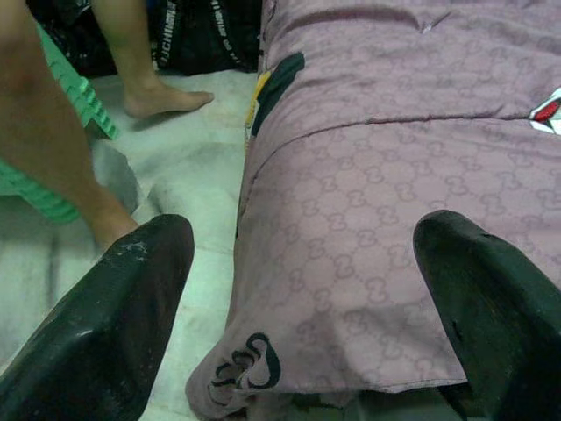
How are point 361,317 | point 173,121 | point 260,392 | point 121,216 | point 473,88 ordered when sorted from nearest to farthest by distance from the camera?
point 361,317 → point 260,392 → point 473,88 → point 121,216 → point 173,121

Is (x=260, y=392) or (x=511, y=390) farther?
(x=260, y=392)

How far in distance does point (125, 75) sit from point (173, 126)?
0.172 meters

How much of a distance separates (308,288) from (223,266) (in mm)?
515

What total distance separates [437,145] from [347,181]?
2.74 inches

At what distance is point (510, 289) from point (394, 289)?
134 mm

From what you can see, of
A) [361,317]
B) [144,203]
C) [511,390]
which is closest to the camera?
[511,390]

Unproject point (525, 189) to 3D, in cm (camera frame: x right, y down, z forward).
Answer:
(14.6, -1.3, 21.2)

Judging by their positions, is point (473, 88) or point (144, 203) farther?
point (144, 203)

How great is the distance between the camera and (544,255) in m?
0.181

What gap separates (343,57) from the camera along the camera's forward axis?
339 millimetres

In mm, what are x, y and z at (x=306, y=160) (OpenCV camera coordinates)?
(18, -38, 272)

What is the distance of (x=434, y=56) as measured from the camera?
316 millimetres

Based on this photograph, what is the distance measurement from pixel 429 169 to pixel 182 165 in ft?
2.357

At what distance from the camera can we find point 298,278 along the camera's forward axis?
0.220 m

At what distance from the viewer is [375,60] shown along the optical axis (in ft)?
1.075

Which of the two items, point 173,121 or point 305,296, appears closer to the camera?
point 305,296

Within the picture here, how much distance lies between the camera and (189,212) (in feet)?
2.572

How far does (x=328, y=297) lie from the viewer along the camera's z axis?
203 millimetres

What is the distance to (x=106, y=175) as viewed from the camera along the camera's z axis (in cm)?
85.6

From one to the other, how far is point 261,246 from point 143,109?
724mm

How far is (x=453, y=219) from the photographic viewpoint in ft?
0.293

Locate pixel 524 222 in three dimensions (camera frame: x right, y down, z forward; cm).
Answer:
(13.5, 0.7, 19.6)
